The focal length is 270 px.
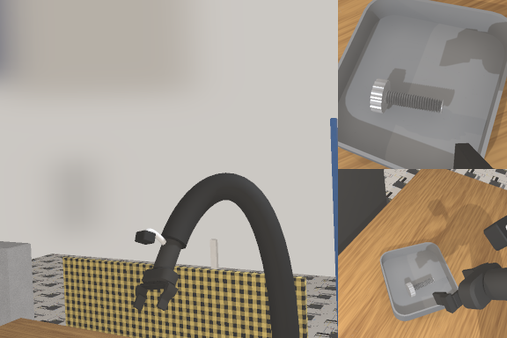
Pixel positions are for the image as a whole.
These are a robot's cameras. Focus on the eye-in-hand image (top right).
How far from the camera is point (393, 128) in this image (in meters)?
0.304

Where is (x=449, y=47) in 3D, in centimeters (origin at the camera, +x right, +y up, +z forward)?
(3.2, 4.5, 34.2)

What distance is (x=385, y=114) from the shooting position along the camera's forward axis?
1.019 ft

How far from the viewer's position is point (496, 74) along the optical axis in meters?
0.325

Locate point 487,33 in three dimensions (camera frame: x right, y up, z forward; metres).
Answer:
(0.077, 0.062, 0.346)

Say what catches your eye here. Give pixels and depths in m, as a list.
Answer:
- tray [422, 66]: 0.333 m
- bolt [398, 99]: 0.292 m

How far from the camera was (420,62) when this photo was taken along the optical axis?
336 millimetres

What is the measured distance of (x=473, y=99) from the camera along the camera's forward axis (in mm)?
314

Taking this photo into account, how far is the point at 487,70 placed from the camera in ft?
1.074

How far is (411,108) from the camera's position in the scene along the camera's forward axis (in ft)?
1.024

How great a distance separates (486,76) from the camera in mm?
324
